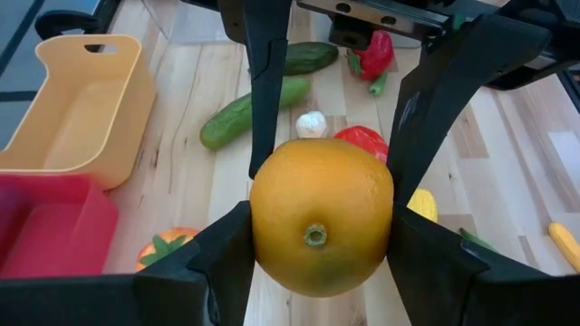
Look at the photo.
If someone said the smooth round orange fruit at (321,194) is nearer the camera than the yellow fruit at (421,204), would they be right or wrong?
Options: right | wrong
right
The gripper is over the smooth round orange fruit at (321,194) and must go to the yellow fruit at (421,204). Which way across the image should it move, right or left?
Options: right | left
right
Suppose the image were accidentally flipped top-to-bottom. On which side of centre would the yellow fruit at (421,204) then be, right or left?
Options: right | left
right
Would the yellow fruit at (421,204) take up more of the picture if it were relocated to the smooth round orange fruit at (321,194)'s position?
Options: no | yes
yes
